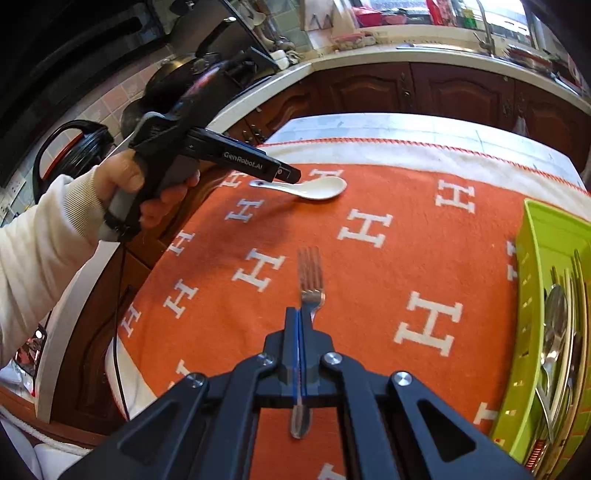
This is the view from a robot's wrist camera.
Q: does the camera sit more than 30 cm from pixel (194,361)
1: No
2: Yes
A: 1
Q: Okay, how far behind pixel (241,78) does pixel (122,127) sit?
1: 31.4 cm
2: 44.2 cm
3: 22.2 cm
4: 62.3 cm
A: 2
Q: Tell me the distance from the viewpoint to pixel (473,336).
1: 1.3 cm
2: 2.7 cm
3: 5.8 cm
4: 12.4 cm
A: 4
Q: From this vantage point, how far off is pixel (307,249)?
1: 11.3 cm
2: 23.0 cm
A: 2
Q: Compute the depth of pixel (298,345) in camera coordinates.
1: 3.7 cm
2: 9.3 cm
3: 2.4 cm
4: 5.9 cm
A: 2
